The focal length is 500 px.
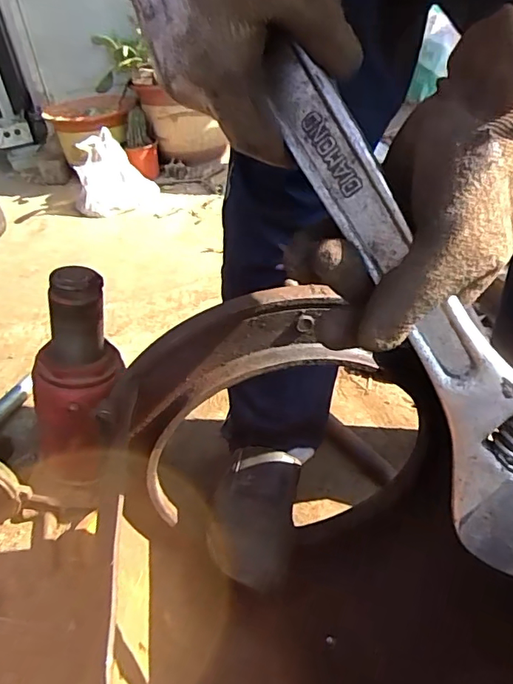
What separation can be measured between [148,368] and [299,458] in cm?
27.3

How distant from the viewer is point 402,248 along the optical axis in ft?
0.87

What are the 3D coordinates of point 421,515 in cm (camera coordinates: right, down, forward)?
(18.0, 18.9, 55.1)

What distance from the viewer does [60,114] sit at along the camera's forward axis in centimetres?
167.8

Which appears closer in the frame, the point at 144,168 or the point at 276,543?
the point at 276,543

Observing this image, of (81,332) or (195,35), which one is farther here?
(81,332)

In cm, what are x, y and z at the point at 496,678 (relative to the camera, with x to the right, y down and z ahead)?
(21.9, 30.8, 46.1)

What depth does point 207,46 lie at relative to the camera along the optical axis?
0.768 ft

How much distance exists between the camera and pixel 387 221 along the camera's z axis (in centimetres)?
26.5

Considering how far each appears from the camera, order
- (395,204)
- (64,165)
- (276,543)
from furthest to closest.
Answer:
(64,165) > (276,543) > (395,204)

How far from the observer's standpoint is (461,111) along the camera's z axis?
0.23 m

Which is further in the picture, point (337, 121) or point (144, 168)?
point (144, 168)

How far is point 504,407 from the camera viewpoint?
263mm

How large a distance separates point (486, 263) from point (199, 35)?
0.17m

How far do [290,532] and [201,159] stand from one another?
1.41 meters

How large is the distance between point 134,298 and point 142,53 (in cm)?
89.3

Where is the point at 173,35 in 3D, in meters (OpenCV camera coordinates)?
(-0.040, -0.147, 0.241)

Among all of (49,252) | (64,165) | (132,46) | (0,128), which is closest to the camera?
(49,252)

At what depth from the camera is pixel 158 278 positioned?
120.0 centimetres

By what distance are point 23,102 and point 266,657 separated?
2.11m

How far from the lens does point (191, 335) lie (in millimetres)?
431

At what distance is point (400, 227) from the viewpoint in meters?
0.26

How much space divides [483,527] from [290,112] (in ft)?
0.83
